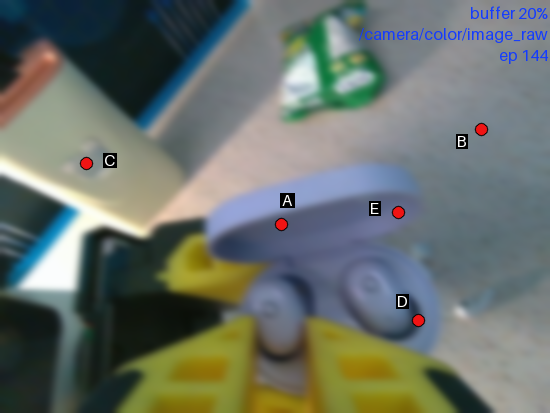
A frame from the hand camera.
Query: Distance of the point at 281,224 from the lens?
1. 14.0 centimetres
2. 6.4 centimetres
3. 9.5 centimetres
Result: 3
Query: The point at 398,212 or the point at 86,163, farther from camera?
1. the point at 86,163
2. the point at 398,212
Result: 1
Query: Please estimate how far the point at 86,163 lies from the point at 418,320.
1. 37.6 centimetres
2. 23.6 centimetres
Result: 1
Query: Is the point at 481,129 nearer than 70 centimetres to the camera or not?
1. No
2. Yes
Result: 2
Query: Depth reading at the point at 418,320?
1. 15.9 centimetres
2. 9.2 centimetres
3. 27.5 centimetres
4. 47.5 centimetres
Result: 2
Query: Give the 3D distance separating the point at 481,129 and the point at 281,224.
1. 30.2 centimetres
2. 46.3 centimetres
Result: 1
